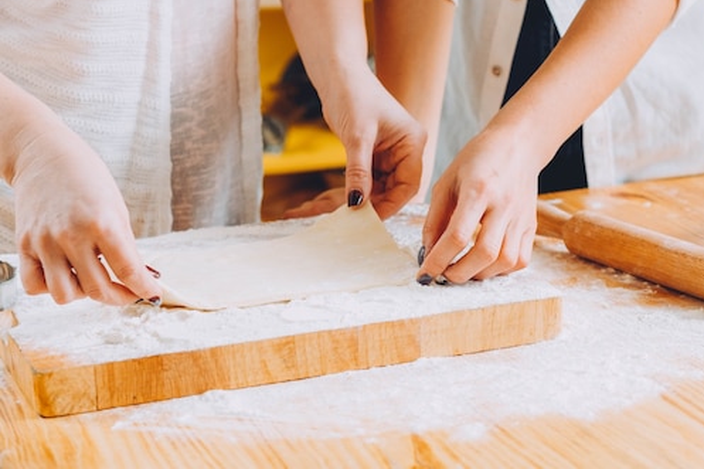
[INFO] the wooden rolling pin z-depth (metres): 1.66
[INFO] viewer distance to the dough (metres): 1.69
